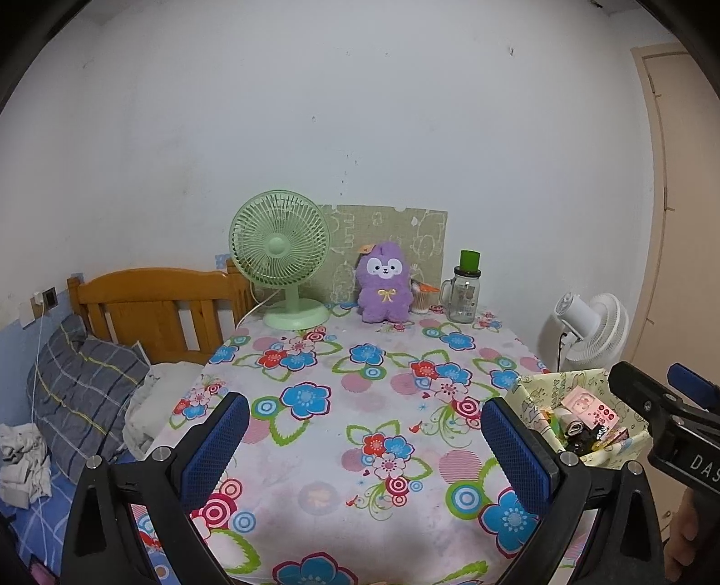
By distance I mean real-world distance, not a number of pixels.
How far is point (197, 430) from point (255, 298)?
0.769 m

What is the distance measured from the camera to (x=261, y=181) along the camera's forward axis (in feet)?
2.300

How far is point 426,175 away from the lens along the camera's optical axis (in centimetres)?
71.2

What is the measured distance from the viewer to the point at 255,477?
0.856 feet

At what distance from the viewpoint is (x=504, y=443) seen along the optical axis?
0.080m

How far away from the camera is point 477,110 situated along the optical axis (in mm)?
641

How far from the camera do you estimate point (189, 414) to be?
34.4 centimetres

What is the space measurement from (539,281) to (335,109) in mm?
831

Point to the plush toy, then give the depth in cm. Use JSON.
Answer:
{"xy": [384, 283], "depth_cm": 68.3}

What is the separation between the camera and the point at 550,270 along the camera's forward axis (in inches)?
31.39

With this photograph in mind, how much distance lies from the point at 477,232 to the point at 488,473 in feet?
2.184

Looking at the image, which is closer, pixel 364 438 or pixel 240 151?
pixel 364 438

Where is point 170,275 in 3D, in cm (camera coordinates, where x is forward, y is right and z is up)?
(73.6, -59.8, 6.7)

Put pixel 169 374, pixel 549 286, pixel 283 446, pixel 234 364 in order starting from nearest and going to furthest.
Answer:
pixel 283 446 → pixel 234 364 → pixel 169 374 → pixel 549 286

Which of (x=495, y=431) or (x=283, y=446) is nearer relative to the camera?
(x=495, y=431)

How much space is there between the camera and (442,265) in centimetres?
79.4

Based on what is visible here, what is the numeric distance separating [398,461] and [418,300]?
0.492 m

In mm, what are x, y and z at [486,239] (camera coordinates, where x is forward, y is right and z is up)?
(768, 377, 165)
